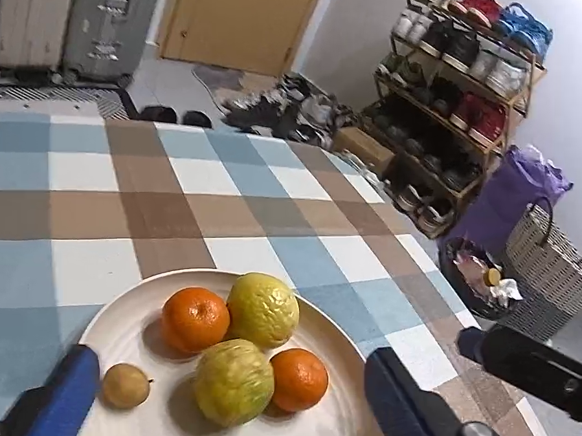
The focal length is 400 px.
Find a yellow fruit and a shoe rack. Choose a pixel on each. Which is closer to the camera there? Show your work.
Yellow fruit: at (262, 305), depth ≈ 24.8 cm
Shoe rack: at (518, 107), depth ≈ 123.7 cm
Depths: 24.8 < 123.7
Answer: yellow fruit
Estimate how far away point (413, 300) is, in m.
0.390
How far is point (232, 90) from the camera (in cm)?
204.6
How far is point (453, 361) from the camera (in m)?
0.339
